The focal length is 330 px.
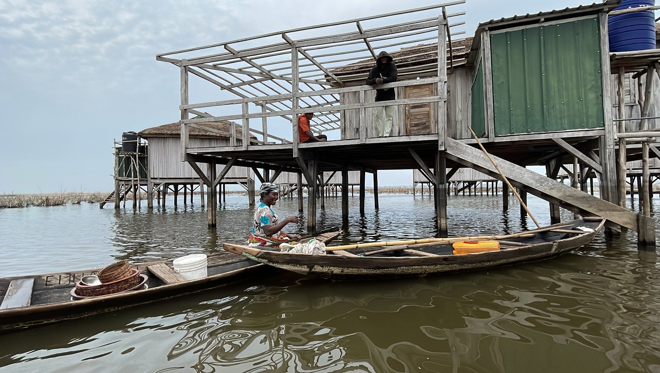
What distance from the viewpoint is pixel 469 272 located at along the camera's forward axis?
5195 millimetres

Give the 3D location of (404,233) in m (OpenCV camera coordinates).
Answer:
(2.30, 1.47, 10.15)

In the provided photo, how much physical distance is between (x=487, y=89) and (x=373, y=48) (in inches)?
125

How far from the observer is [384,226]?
40.2 feet

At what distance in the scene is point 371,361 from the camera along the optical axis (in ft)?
9.11

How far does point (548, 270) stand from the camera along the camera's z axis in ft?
17.3

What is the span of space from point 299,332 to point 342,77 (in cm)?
1059

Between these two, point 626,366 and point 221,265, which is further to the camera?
point 221,265

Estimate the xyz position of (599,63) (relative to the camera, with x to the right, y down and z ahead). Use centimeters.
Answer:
(615, -281, 748)

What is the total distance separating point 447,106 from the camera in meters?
11.0

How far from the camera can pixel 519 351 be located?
2.86m

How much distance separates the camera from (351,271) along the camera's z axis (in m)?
4.61

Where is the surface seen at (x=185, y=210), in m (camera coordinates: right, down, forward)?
(-9.80, 1.60, 22.22)

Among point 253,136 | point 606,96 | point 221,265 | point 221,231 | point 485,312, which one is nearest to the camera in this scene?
point 485,312

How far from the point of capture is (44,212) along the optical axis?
21.8m

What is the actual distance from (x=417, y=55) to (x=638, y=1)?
17.4ft

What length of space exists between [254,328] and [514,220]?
1216 centimetres

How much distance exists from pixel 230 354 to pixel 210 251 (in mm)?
5066

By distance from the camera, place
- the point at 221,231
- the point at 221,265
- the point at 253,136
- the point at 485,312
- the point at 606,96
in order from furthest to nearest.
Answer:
the point at 253,136 > the point at 221,231 > the point at 606,96 > the point at 221,265 > the point at 485,312

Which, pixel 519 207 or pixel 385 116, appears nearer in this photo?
pixel 385 116

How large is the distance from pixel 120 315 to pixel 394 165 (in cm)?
1325

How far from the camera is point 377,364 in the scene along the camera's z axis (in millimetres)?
2727

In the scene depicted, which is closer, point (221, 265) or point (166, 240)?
point (221, 265)
